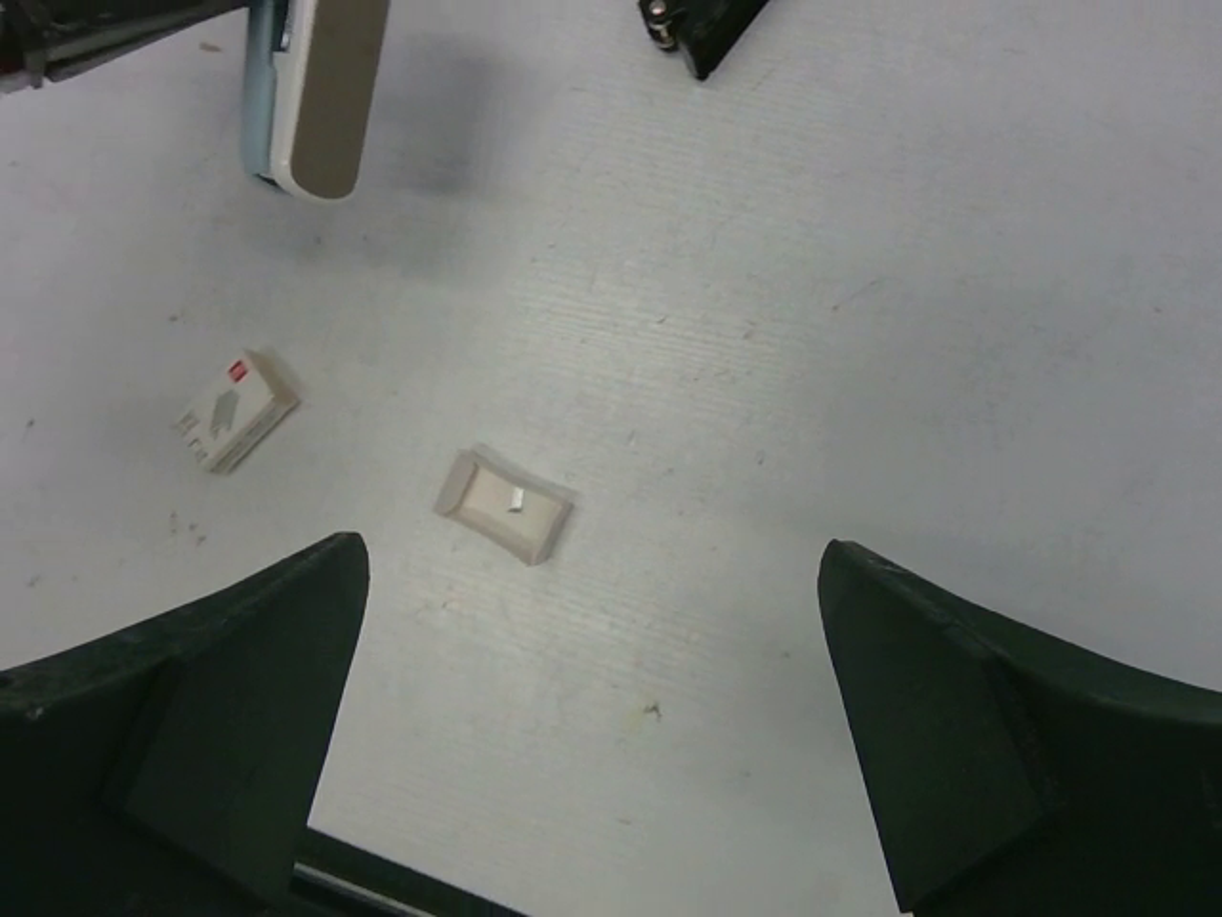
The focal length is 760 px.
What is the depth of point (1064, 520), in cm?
28.9
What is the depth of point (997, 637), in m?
0.092
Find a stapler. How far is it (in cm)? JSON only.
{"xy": [302, 115], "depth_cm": 23.9}
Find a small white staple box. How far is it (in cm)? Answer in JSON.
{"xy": [249, 400], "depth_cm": 33.6}
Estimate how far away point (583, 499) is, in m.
0.325
